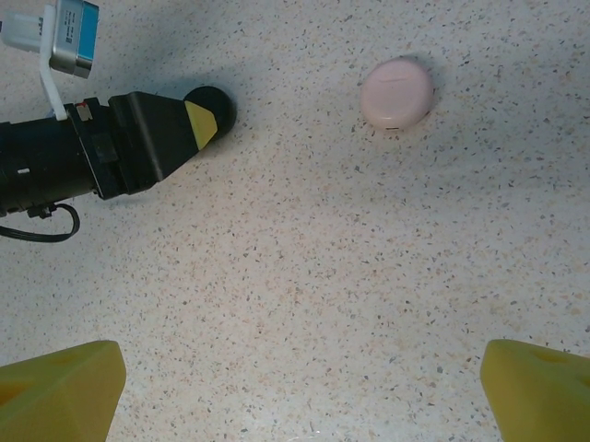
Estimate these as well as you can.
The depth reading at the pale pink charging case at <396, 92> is 0.241 m.
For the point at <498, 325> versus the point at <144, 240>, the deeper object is the point at <144, 240>.
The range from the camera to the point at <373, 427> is 0.229 m.
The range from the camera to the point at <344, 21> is 0.291 m.
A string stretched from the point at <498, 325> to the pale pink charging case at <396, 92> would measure 0.160 m.
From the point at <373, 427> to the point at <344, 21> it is 0.302 m.
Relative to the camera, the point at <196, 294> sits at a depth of 0.304 m.
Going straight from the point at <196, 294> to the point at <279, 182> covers 0.117 m.
